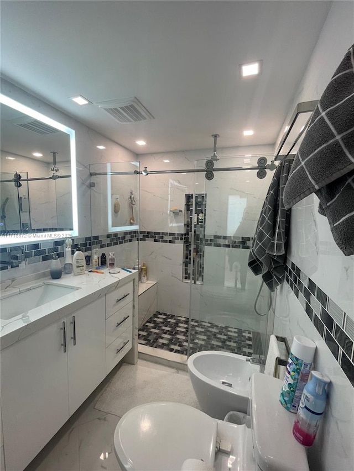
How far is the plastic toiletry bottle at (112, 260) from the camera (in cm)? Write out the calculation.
Edges: (111, 252), (111, 268)
True size ~ 16.0 cm
Size in the image = 268 - 252 = 16 px
Focal length ~ 200 px
Distance = focal length * true size / size in the image = 200 * 16.0 / 16 = 200.0 cm
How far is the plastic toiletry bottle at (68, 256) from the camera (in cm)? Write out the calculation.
Edges: (68, 238), (68, 274)
True size ~ 31.2 cm
Size in the image = 274 - 238 = 36 px
Distance = focal length * true size / size in the image = 200 * 31.2 / 36 = 173.3 cm
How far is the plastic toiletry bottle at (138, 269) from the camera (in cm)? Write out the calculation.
Edges: (139, 259), (139, 281)
True size ~ 27.7 cm
Size in the image = 281 - 259 = 22 px
Distance = focal length * true size / size in the image = 200 * 27.7 / 22 = 251.8 cm
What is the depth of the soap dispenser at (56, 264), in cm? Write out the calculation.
Edges: (56, 252), (56, 279)
True size ~ 22.1 cm
Size in the image = 279 - 252 = 27 px
Distance = focal length * true size / size in the image = 200 * 22.1 / 27 = 163.7 cm
